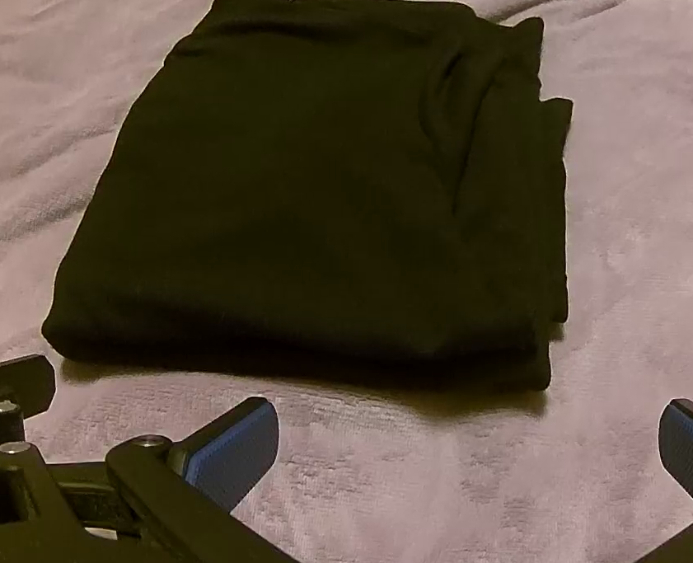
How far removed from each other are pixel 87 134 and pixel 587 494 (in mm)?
358

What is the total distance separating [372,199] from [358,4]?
0.180 meters

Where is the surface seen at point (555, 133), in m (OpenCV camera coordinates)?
(0.105, -0.076, 0.294)

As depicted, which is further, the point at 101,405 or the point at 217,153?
the point at 217,153

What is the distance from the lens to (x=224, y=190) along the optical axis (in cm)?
27.3

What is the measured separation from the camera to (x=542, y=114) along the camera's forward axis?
1.003 ft

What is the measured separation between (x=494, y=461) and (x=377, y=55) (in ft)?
0.756

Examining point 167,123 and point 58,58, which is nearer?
point 167,123

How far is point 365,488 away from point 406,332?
0.202ft

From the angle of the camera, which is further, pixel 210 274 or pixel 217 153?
pixel 217 153

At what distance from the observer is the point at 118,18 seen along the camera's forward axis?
47.2 centimetres

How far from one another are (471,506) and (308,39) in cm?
27.0

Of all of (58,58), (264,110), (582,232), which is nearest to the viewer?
(582,232)

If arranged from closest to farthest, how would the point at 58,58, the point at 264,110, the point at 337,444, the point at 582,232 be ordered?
1. the point at 337,444
2. the point at 582,232
3. the point at 264,110
4. the point at 58,58

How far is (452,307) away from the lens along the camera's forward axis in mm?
219

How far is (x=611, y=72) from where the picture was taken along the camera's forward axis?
0.333 m

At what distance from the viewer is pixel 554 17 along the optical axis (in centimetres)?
37.3

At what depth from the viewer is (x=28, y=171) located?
368 millimetres

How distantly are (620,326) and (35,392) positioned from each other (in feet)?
0.731

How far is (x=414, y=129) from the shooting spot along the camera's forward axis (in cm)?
27.7

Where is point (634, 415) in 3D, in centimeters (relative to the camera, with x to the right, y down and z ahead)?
(10.9, 5.3, 21.5)

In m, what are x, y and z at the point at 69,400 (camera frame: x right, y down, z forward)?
(-0.129, 0.054, 0.261)

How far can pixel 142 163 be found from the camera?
30.1cm
